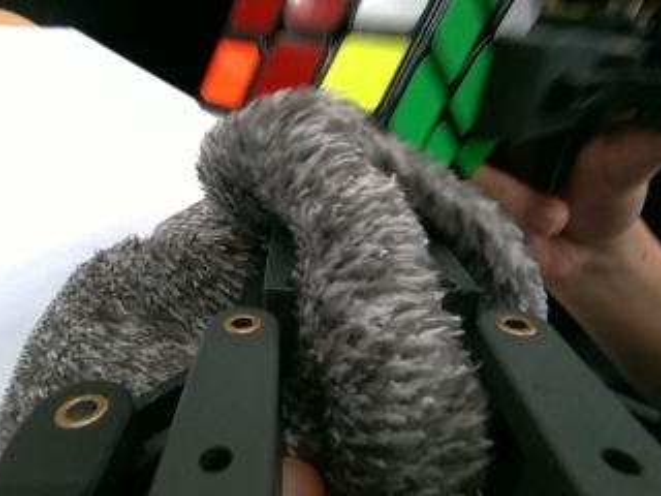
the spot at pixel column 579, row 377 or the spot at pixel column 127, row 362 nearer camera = The spot at pixel column 579, row 377
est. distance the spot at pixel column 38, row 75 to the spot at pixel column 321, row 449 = 16.6 inches
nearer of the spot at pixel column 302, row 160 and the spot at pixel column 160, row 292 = The spot at pixel column 302, row 160
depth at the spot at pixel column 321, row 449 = 3.0 inches
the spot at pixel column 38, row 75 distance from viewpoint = 14.4 inches
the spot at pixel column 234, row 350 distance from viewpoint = 2.7 inches
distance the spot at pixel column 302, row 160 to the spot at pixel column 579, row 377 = 2.3 inches
